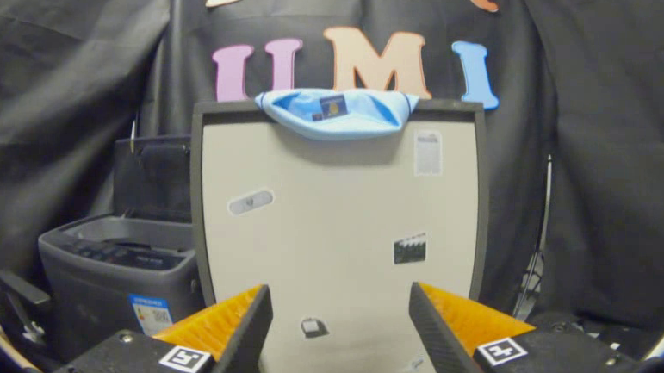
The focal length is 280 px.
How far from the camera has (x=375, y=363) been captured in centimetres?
35.2

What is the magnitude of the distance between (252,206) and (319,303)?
0.167 m

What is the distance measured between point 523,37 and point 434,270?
3.786 feet

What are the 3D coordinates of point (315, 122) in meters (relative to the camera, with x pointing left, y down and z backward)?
(0.018, -0.080, -0.301)

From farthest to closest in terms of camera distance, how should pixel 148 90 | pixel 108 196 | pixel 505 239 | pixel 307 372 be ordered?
pixel 505 239 > pixel 148 90 > pixel 108 196 > pixel 307 372

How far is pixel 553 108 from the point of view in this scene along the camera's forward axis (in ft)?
2.709

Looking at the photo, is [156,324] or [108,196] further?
[108,196]

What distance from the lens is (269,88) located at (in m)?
0.789

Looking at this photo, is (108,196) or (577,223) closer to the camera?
(108,196)

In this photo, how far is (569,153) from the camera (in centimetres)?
78.5

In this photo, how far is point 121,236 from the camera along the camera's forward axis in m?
0.463

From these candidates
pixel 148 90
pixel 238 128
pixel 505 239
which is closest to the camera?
pixel 238 128

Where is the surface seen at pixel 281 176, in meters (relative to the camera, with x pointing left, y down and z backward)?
(0.059, -0.013, -0.323)

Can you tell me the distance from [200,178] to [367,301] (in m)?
0.275

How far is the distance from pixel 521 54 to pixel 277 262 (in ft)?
3.832

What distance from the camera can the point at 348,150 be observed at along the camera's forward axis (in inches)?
12.69

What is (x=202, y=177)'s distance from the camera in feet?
1.045

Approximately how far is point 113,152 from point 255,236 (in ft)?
2.300

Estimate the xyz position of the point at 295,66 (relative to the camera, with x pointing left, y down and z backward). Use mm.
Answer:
(111, -408, -768)

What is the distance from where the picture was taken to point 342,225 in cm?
33.1

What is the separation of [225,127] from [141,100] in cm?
71.2

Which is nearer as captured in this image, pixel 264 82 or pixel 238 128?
pixel 238 128

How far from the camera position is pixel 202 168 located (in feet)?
1.043
